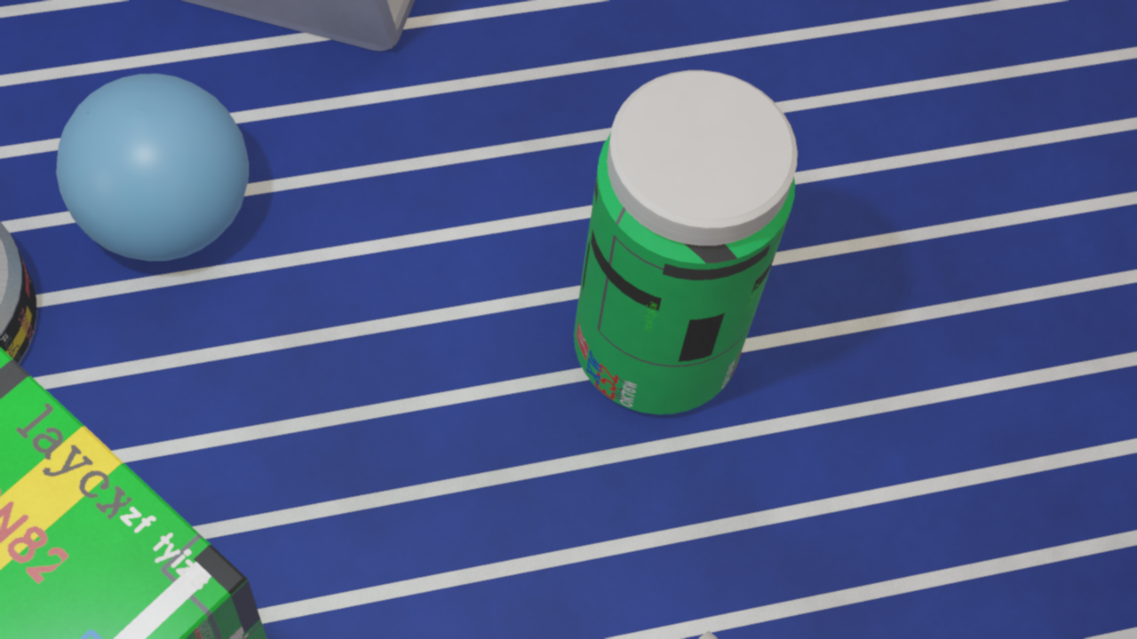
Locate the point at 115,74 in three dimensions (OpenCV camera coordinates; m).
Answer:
(-0.191, -0.103, 0.705)

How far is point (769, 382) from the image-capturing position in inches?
25.88

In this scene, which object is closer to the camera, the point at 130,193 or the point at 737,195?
the point at 737,195

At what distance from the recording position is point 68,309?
652 mm

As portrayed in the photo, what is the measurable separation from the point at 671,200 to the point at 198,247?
20.9 cm

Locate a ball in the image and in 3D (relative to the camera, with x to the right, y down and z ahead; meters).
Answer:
(152,167), at (-0.152, -0.055, 0.608)

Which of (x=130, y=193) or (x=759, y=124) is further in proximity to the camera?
(x=130, y=193)

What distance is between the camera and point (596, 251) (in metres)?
0.574

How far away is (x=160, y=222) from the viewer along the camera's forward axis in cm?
61.7

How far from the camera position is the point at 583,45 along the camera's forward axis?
728 mm

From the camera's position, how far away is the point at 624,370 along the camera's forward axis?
2.024 feet

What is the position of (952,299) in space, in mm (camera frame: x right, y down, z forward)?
(156, -8, 680)

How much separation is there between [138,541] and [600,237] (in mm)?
224

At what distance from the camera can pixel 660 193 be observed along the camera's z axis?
525 mm

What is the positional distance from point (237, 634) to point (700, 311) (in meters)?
0.221

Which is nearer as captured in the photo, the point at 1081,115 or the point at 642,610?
the point at 642,610

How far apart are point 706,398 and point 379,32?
206mm

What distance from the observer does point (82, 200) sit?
2.024ft
